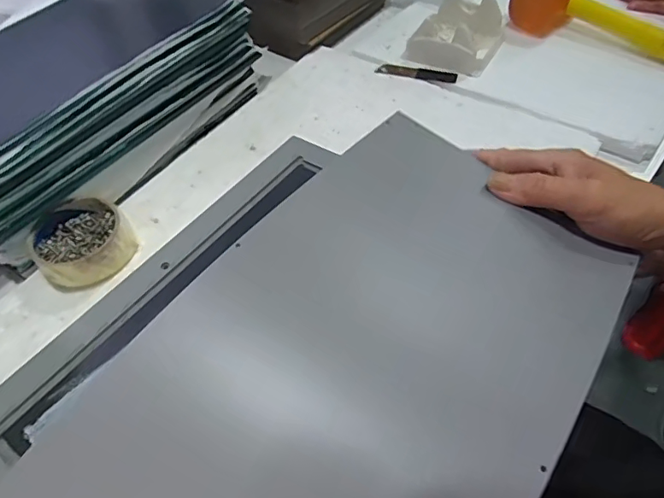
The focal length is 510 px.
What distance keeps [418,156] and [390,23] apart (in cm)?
51.4

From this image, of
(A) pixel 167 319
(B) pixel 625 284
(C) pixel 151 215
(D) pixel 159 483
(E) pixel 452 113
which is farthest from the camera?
(E) pixel 452 113

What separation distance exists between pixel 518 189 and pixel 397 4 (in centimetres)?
62.1

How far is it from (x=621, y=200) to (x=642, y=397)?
123.8 cm

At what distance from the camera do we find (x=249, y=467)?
38.9 centimetres

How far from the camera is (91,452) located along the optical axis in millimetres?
369

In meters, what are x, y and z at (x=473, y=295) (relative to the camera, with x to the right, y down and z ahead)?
(0.106, 0.035, 0.382)

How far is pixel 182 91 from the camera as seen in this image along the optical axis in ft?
1.844

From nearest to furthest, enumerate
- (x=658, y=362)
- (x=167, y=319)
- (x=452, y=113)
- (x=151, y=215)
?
1. (x=167, y=319)
2. (x=151, y=215)
3. (x=452, y=113)
4. (x=658, y=362)

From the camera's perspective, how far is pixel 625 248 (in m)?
0.340

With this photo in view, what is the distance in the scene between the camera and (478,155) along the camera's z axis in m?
0.381

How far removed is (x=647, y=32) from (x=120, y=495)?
812mm

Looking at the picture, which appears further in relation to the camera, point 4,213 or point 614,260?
point 4,213

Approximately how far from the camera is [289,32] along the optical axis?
2.351ft

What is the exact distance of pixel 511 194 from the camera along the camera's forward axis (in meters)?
0.349

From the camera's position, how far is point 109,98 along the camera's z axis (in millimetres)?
502

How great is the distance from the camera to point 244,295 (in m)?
0.415

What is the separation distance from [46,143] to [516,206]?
410 millimetres

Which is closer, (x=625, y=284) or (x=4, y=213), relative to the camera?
(x=625, y=284)

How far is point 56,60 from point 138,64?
214mm

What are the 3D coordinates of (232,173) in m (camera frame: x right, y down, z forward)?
(-0.110, -0.083, 0.565)

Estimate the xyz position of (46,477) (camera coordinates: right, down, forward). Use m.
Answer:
(-0.198, 0.158, 0.350)

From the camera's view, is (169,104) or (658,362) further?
(658,362)
